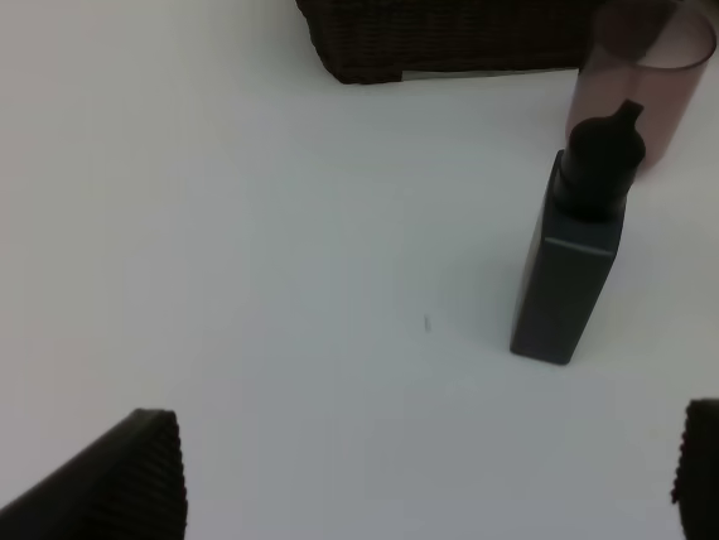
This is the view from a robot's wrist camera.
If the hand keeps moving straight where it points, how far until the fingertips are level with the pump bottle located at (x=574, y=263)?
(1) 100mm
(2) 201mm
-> 2
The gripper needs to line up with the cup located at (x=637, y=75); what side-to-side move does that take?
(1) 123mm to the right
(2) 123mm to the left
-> 1
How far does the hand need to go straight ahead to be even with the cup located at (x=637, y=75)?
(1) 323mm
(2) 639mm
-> 1
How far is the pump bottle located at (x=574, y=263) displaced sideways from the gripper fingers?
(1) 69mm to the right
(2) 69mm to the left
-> 1
